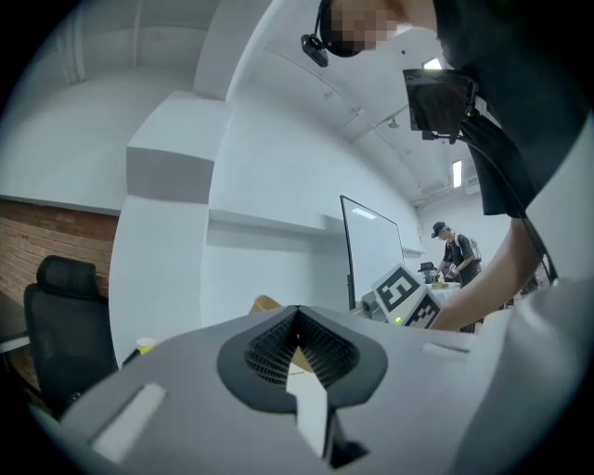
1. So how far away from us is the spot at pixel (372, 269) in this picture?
97.2 centimeters
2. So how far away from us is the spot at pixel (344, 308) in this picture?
112.4 centimeters
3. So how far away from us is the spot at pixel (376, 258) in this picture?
104.2 centimeters
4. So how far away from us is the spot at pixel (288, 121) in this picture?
111.6 centimeters
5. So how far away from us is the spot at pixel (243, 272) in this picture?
76.1 centimeters
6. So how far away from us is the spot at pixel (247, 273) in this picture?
77.1 centimeters
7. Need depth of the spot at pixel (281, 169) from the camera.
91.2 centimeters
